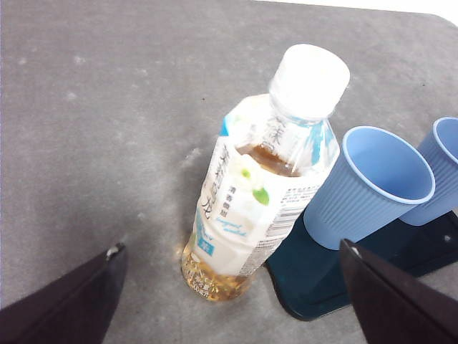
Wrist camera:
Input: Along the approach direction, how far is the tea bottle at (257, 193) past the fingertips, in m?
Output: 0.043
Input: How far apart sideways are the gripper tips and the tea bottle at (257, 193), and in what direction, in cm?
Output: right 1.1
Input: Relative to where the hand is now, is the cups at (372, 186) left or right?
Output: right
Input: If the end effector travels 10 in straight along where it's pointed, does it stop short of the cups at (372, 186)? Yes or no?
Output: no
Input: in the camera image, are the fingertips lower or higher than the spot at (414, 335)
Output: higher
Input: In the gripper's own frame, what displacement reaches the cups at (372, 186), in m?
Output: right 0.103, down 0.025, forward 0.123
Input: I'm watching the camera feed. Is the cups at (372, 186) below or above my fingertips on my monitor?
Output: above
